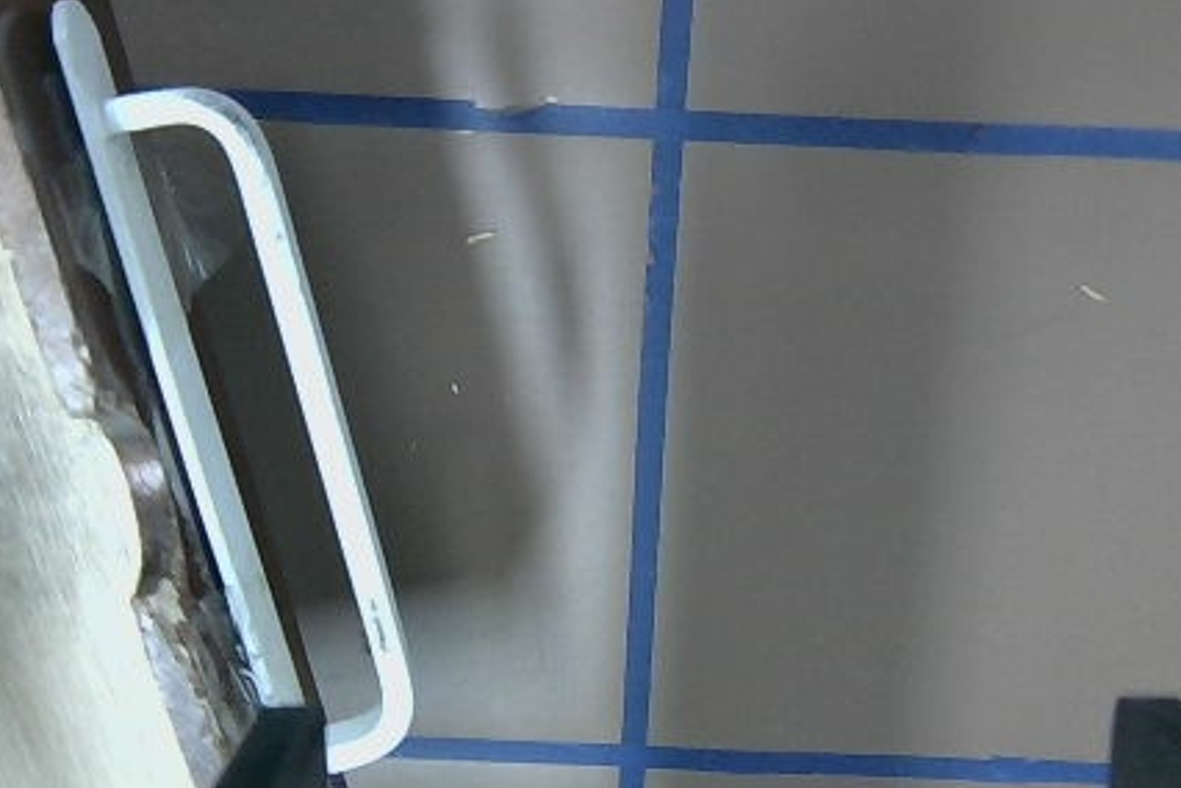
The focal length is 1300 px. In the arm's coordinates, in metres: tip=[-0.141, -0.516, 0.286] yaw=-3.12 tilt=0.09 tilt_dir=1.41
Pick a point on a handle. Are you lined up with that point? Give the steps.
Handle: pixel (364, 736)
Where the gripper would land: (689, 277)
Offset right in the picture ≈ -0.082 m
Offset up in the picture ≈ -0.085 m
Picture right, in the arm's axes = (cos(yaw), sin(yaw)) = (cos(-3.12), sin(-3.12)) = (-1.000, -0.022)
Picture up, in the arm's axes = (-sin(yaw), cos(yaw)) = (0.022, -1.000)
Move = offset right · picture right + offset up · picture up = -0.082 · (-1.000, -0.022) + (-0.085) · (0.022, -1.000) = (0.080, 0.087) m
New position = tip + move = (-0.141, -0.516) + (0.080, 0.087) = (-0.061, -0.429) m
Distance to move = √(0.080² + 0.087²) = 0.118 m
Lined up (within 0.02 m)? 0.118 ≥ 0.02, so no
